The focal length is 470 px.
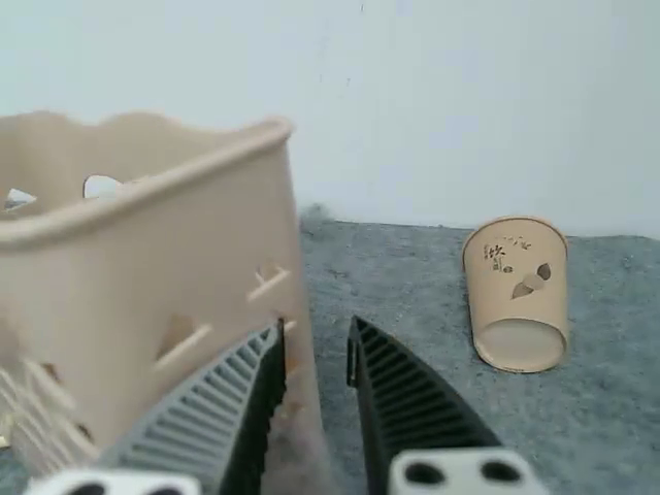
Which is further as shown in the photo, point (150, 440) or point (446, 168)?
point (446, 168)

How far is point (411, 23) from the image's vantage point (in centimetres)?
31.4

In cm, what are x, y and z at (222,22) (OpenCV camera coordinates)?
(-6.7, -15.2, 32.3)

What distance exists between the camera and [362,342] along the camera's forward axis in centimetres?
11.3

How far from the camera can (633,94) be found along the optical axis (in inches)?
12.68

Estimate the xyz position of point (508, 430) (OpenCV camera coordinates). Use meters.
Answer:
(0.090, 0.089, 0.224)

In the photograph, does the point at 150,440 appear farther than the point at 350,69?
No

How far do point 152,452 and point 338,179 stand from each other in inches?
11.68

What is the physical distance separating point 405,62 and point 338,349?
0.204 metres

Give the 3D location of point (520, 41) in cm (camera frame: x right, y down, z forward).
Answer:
(13.4, -13.6, 31.6)

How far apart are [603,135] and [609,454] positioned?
0.731ft

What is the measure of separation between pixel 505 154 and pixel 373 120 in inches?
4.01

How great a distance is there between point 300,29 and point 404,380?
28.4 cm

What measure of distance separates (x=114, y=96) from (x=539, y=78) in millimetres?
307

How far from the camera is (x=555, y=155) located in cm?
34.9

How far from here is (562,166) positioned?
35.2 cm

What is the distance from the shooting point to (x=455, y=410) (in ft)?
0.289

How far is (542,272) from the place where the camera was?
253 mm

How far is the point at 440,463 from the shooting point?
0.242 ft

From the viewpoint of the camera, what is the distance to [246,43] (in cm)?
33.0

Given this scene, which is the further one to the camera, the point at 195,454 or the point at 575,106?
the point at 575,106
